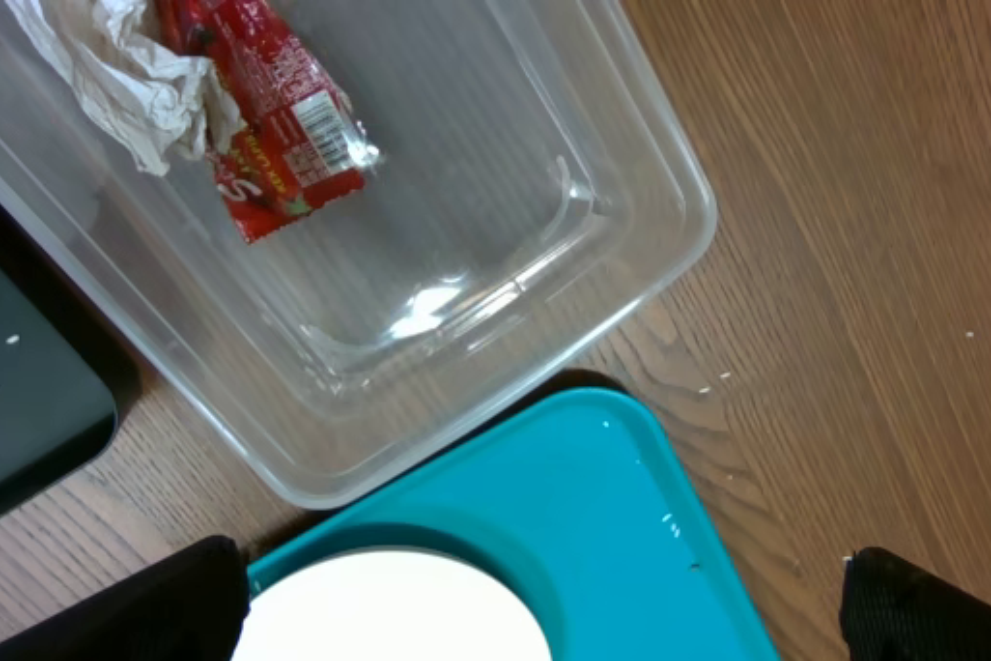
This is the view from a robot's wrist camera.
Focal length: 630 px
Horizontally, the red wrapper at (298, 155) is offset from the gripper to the left.
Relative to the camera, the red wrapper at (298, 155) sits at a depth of 0.260 m.
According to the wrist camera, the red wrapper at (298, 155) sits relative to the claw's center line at 0.030 m up.
